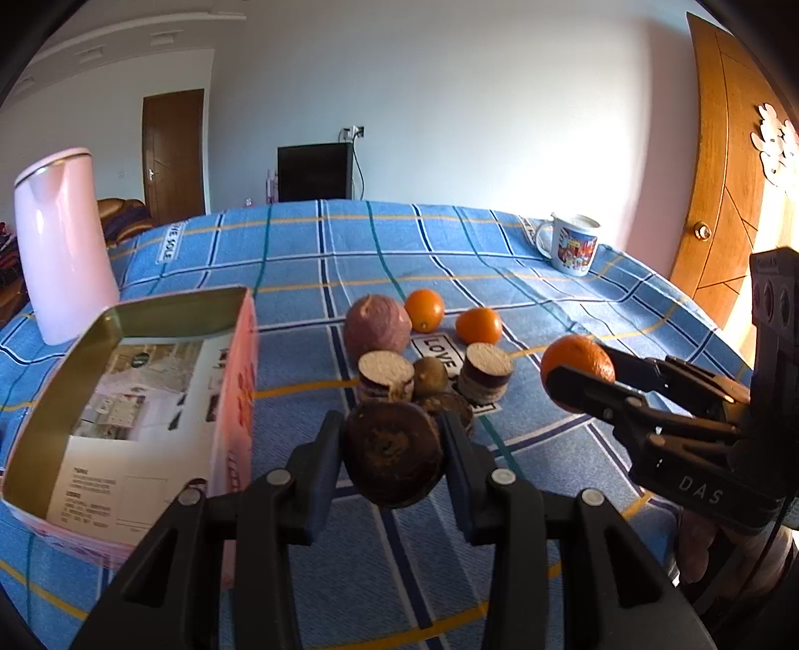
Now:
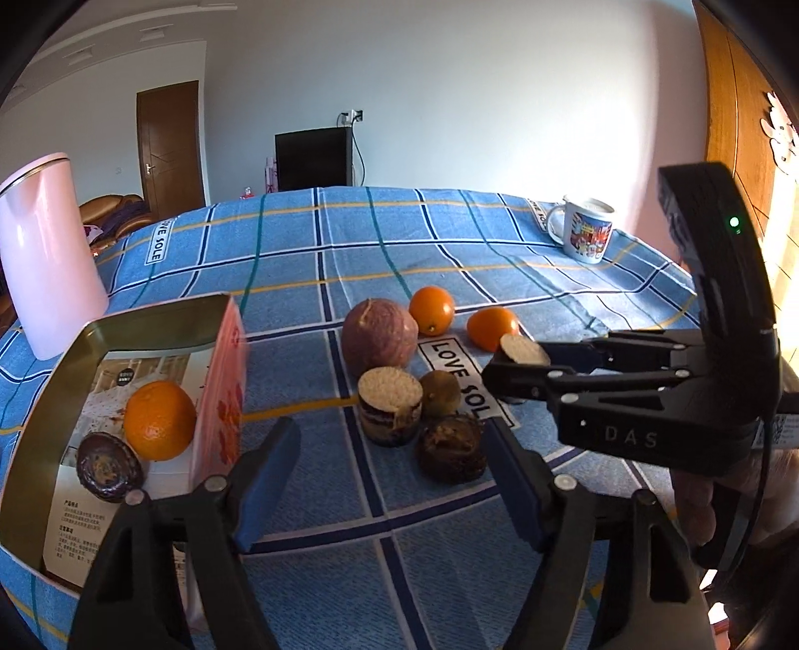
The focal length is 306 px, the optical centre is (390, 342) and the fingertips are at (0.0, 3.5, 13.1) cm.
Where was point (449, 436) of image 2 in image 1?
[436, 407]
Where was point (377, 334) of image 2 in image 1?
[376, 323]
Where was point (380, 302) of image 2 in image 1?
[379, 297]
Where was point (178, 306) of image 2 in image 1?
[195, 297]
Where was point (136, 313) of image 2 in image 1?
[155, 302]
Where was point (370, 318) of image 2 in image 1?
[370, 309]
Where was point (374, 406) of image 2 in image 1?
[372, 380]
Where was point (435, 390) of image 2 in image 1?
[425, 372]
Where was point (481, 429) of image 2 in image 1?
[464, 403]
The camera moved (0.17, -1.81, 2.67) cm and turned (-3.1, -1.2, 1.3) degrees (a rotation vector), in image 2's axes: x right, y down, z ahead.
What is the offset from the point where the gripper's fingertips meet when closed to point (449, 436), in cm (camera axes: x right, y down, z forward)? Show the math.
In image 1: (436, 407)
Lens distortion: small
Without the rotation = (436, 407) rotated by (3.1, 1.2, -1.3) degrees = (443, 389)
Parallax in y = 389 - 436 = -47 px
Pixels from centre = 389 - 342 = 47 px
Depth = (focal length * move down - pixels from centre * move ahead) / parallax = (306 * (-1.81) - 47 * 2.67) / (-47) = (-553.86 - 125.49) / (-47) = -679.35 / (-47) = 14.5 cm
Right of the camera ≈ 2.9 cm
Down from the camera ≈ 4.6 cm
Offset = (right, down, depth) - fingertips = (2.9, 4.6, 14.5) - (0.0, 3.5, 13.1) = (2.9, 1.1, 1.4) cm
Between the fingers? maybe
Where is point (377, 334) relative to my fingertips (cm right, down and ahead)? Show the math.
In image 1: (376, 323)
Lens distortion: small
Without the rotation = (376, 323) rotated by (3.1, 1.2, -1.3) degrees = (382, 307)
Parallax in y = 307 - 334 = -27 px
Pixels from centre = 307 - 342 = -35 px
Depth = (focal length * move down - pixels from centre * move ahead) / parallax = (306 * (-1.81) - (-35) * 2.67) / (-27) = (-553.86 - (-93.45)) / (-27) = -460.41 / (-27) = 17.1 cm
Right of the camera = (x - centre x) * depth / focal length = (377 - 390) * 17.1 / 306 = -0.7 cm
Down from the camera = (y - centre y) * depth / focal length = (334 - 342) * 17.1 / 306 = -0.4 cm
Offset = (right, down, depth) - fingertips = (-0.7, -0.4, 17.1) - (0.0, 3.5, 13.1) = (-0.7, -3.9, 4.0) cm
Between the fingers? no
